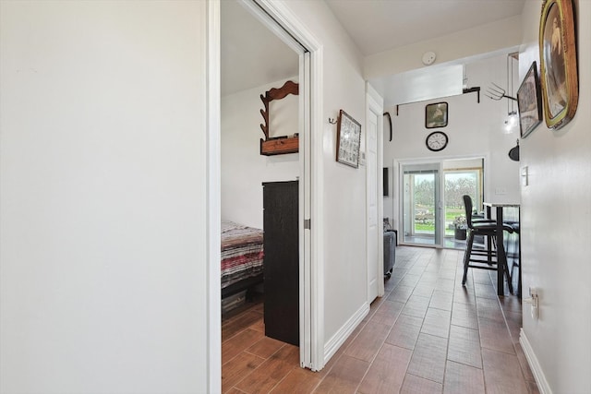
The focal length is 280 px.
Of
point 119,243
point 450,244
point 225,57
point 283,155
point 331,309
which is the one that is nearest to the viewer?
point 119,243

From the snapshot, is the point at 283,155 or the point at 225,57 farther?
the point at 283,155

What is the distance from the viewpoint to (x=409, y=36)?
239 cm

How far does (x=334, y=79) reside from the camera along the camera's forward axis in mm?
2100

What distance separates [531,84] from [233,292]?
2.72 m

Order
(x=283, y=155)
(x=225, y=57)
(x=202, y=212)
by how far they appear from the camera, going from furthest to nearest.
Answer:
(x=283, y=155)
(x=225, y=57)
(x=202, y=212)

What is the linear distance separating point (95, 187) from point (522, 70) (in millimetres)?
2740

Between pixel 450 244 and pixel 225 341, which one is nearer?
pixel 225 341

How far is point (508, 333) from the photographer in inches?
88.8

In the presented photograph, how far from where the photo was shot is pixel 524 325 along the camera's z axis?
6.64 feet

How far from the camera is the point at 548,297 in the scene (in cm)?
149

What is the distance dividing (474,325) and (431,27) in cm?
256

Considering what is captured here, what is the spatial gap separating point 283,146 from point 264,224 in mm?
1248

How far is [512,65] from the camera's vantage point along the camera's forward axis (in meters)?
5.68

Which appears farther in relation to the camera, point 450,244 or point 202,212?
point 450,244

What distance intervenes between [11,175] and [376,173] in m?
3.12

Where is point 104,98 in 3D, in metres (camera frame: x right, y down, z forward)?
(-0.51, -0.27, 0.74)

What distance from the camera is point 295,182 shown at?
2.13 m

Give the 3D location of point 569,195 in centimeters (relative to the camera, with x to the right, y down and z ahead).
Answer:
(116, -1, 117)

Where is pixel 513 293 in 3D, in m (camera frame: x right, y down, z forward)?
(2.48, 1.10, 3.14)

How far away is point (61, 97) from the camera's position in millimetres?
666

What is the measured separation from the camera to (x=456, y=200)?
776 centimetres

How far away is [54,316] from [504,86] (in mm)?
7775
